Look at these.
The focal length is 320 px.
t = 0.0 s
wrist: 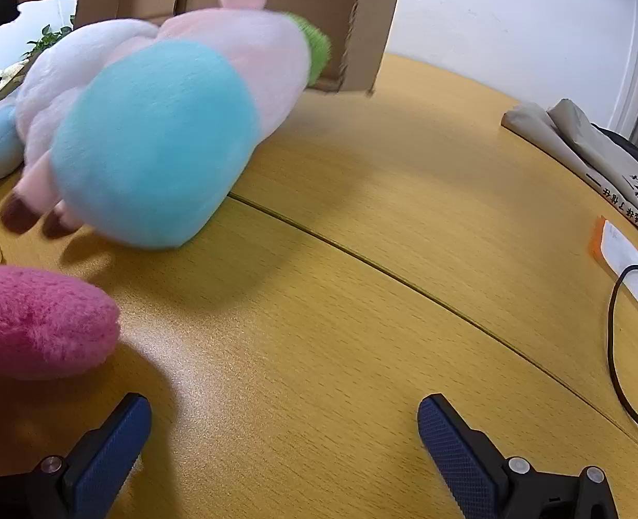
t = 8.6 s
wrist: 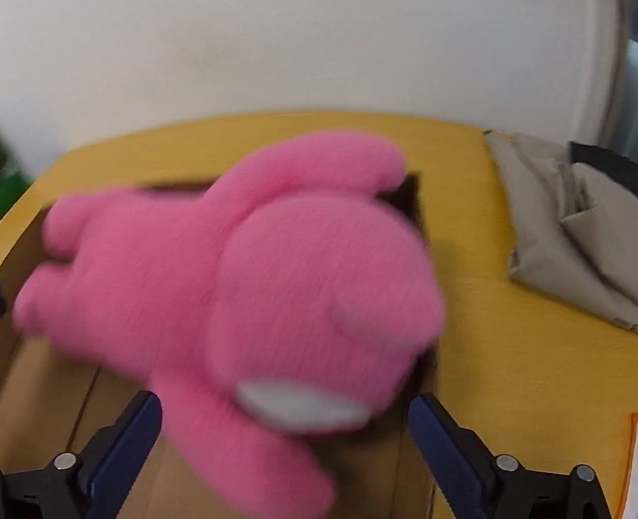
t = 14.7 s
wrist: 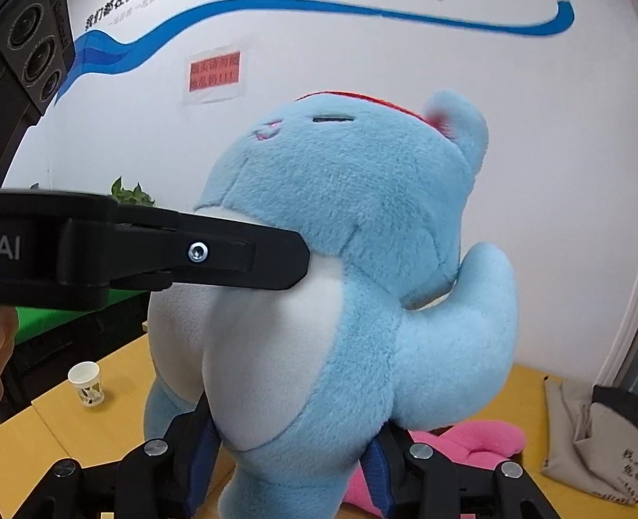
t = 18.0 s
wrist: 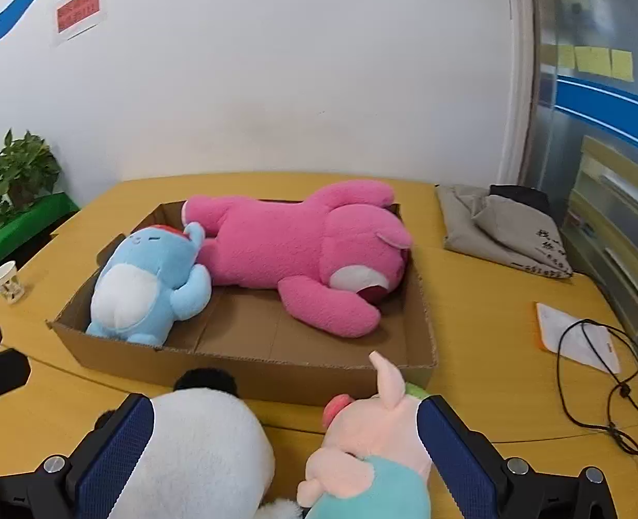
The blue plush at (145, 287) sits 332 mm from the camera.
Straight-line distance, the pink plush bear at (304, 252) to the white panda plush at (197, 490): 310 mm.
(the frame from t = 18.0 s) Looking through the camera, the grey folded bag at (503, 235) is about 573 mm away.
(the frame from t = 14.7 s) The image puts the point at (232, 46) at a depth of 856 mm.
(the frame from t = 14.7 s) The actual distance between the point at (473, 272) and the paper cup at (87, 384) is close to 619 mm.
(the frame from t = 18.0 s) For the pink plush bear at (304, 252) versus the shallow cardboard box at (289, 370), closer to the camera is the shallow cardboard box.
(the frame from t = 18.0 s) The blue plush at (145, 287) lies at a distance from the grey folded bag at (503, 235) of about 633 mm.
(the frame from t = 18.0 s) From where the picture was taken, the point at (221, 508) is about 151 mm away.
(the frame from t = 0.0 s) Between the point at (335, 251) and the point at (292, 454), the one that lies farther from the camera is the point at (335, 251).
